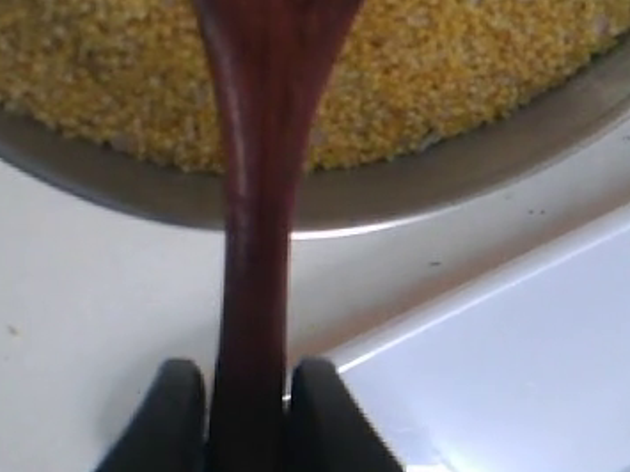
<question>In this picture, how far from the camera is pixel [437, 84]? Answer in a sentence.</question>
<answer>The depth of pixel [437, 84] is 13.6 centimetres.</answer>
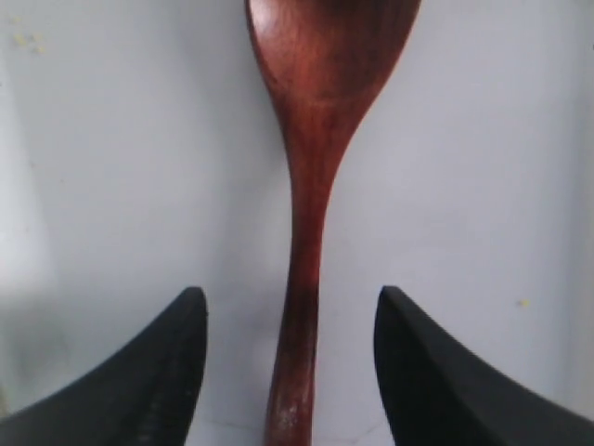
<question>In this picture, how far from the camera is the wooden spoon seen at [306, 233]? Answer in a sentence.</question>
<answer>The depth of the wooden spoon seen at [306, 233] is 11.5 centimetres.</answer>
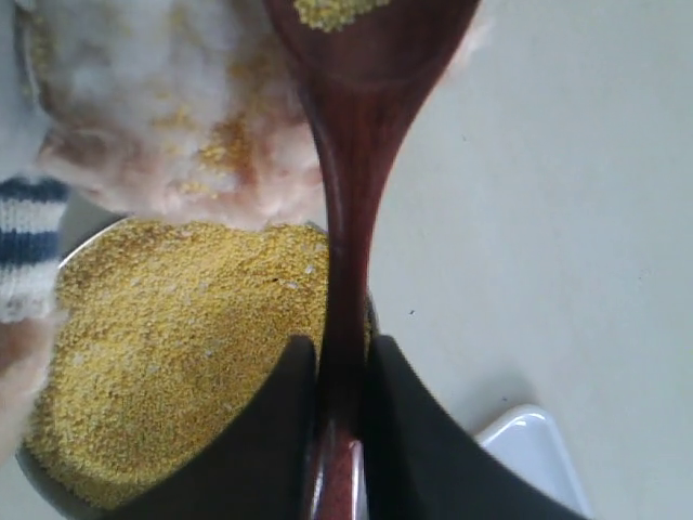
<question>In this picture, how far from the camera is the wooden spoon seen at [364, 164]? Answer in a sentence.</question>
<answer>The depth of the wooden spoon seen at [364, 164] is 9.8 centimetres.</answer>
